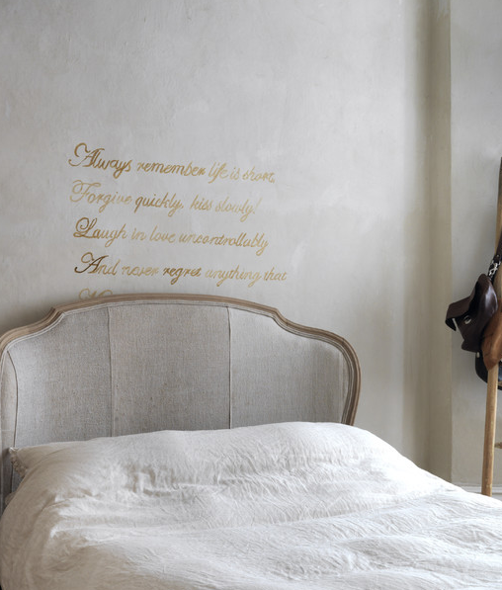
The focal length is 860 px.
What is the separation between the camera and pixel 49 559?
2.17 m

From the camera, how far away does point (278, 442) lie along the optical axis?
2806 millimetres

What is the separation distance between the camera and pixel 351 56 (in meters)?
3.71

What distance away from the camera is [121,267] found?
10.4ft

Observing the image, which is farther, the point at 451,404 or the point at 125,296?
the point at 451,404

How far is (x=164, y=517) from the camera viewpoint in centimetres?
240

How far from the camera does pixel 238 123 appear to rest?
11.3ft

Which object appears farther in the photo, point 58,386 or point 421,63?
point 421,63

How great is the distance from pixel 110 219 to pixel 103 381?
23.5 inches

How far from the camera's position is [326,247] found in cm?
365

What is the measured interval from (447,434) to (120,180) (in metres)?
1.84

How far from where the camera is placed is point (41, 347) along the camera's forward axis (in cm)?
290

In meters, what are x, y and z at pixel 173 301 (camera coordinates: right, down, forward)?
(-0.29, 0.03, 3.18)

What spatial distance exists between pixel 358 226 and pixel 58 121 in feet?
4.52

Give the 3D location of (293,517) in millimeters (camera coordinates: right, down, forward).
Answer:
(124, 639, 2460)

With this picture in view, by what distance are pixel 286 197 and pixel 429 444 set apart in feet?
4.41

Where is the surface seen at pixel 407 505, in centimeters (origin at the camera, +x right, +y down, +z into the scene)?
(47, 64, 258)

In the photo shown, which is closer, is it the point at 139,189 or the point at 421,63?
the point at 139,189

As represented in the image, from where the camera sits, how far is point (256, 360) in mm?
3331

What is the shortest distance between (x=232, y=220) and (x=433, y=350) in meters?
1.17

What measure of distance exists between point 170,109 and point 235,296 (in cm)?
77
